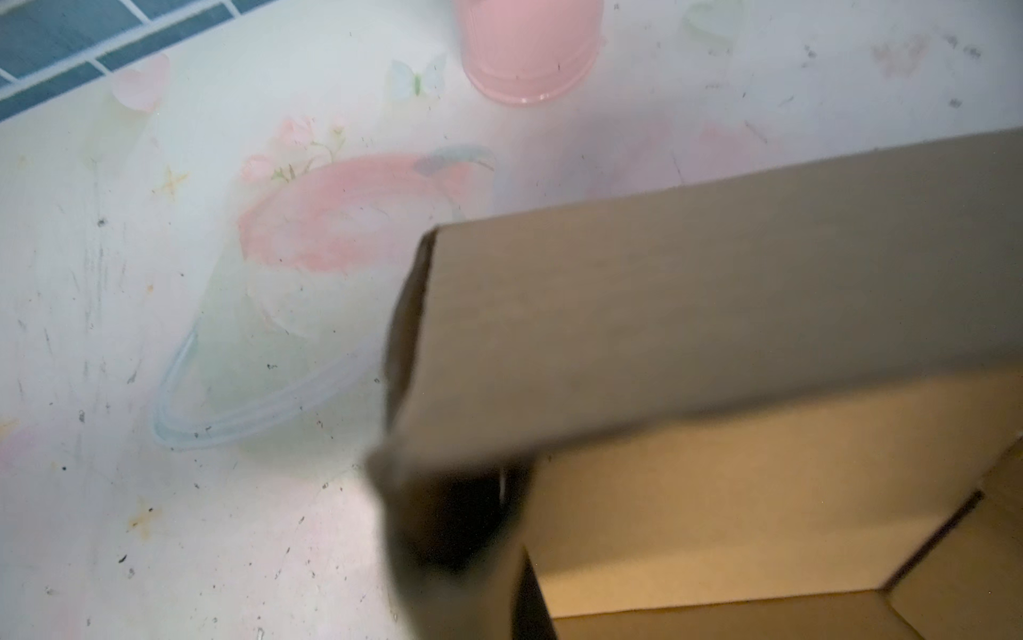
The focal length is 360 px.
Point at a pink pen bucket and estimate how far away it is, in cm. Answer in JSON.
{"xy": [530, 43], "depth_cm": 19.9}
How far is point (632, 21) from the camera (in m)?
0.236
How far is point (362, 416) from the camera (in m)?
0.218
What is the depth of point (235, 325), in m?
0.242
